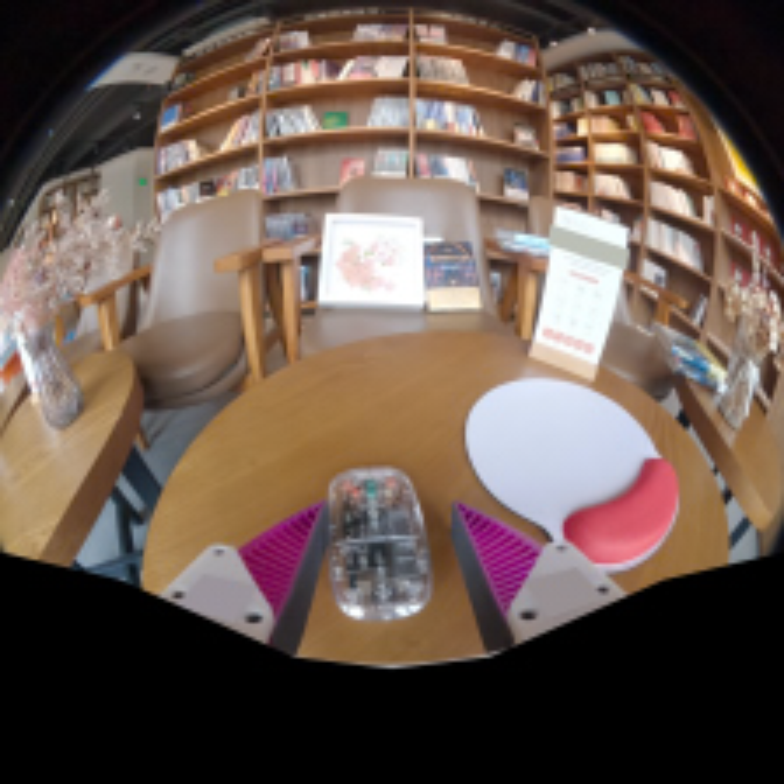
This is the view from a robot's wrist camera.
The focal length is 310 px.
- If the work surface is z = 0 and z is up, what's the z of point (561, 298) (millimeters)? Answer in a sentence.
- It's 95 mm up.
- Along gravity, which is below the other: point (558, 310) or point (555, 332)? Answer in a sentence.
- Point (555, 332) is lower.
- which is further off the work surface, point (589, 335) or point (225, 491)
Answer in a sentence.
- It's point (589, 335).
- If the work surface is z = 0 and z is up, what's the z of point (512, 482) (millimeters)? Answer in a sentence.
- Its height is 0 mm.
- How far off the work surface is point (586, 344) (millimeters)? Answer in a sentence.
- It's 42 mm up.
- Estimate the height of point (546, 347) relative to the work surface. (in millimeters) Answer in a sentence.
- It's 18 mm up.
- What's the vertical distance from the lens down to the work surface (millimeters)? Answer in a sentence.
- It's 190 mm up.
